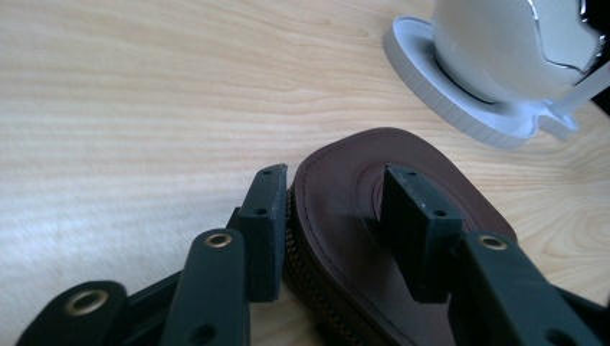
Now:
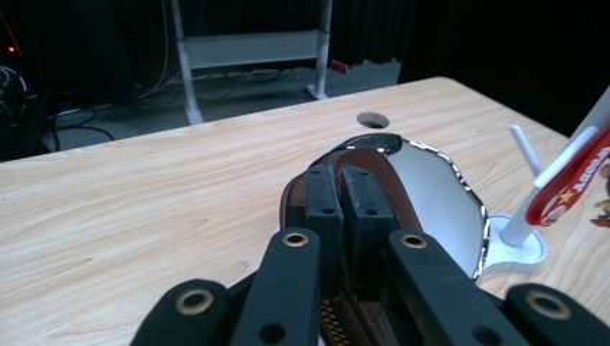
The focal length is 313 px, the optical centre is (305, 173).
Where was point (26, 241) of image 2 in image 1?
out of view
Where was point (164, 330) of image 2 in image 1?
on the gripper
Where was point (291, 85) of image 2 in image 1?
out of view
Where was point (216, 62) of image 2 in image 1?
out of view
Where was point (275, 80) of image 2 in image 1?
out of view
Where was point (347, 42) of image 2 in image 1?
out of view
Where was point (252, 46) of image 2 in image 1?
out of view
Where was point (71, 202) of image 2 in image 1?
out of view
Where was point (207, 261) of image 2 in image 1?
[334, 14]
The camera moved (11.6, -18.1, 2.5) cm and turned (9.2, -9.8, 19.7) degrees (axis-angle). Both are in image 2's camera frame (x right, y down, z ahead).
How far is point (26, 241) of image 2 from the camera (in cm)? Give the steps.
Same point in image 1: out of view, so can't triangulate
Estimated depth: about 27.0 cm
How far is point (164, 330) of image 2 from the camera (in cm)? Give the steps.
Same point in image 1: it moves with the camera, so can't triangulate
Estimated depth: about 5.0 cm
